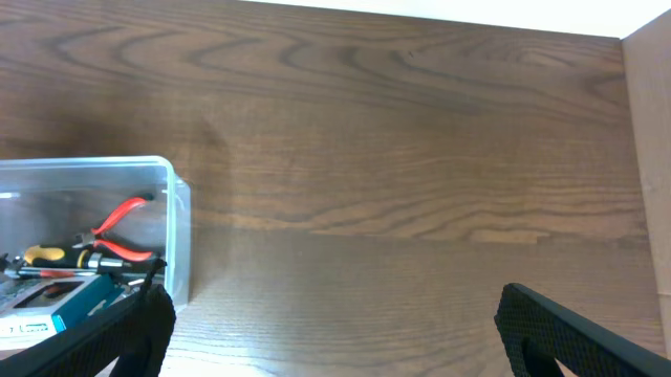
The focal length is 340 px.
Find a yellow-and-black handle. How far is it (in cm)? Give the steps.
Location: (45, 256)
Edges: (24, 256), (87, 256)
Size in pixels = 87 - 24 = 63 px
True size ≈ 7.0 cm
Distance = focal length * true size / size in pixels = 340 * 7.0 / 63 = 37.8 cm
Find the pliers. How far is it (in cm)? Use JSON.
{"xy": [91, 237], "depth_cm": 42.5}
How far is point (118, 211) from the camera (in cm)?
42.8
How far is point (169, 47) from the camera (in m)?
0.50
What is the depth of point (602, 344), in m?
0.06
